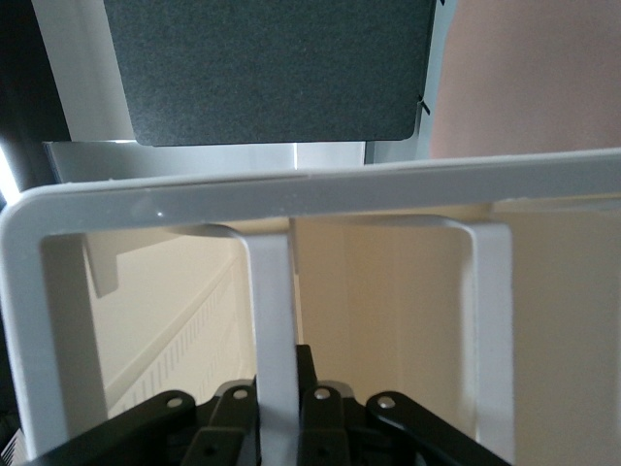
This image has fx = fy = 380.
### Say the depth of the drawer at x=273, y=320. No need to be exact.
About 11cm from the camera.

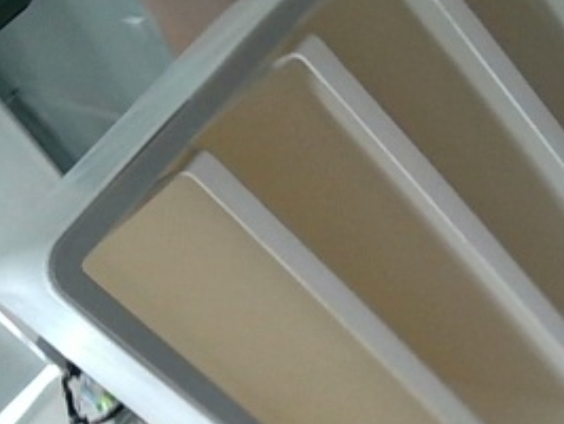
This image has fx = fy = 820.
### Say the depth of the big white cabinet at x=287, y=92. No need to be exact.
About 34cm from the camera.

